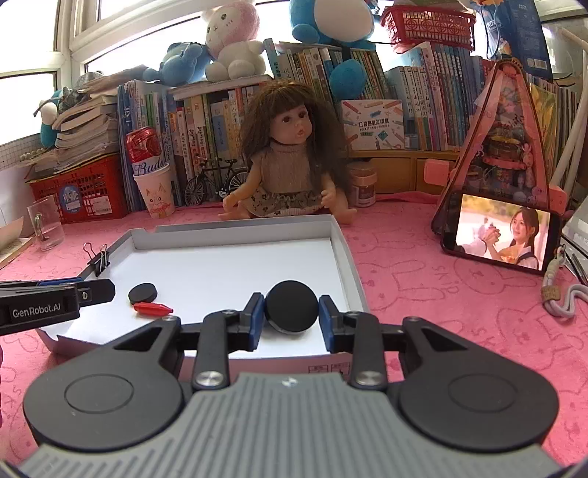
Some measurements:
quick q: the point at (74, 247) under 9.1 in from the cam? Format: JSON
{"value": false}
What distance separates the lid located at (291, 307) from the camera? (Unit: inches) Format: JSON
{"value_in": 5}
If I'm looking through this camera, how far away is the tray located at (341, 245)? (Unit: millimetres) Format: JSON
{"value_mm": 294}
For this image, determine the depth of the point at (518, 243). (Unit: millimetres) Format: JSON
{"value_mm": 247}
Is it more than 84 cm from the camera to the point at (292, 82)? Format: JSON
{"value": false}
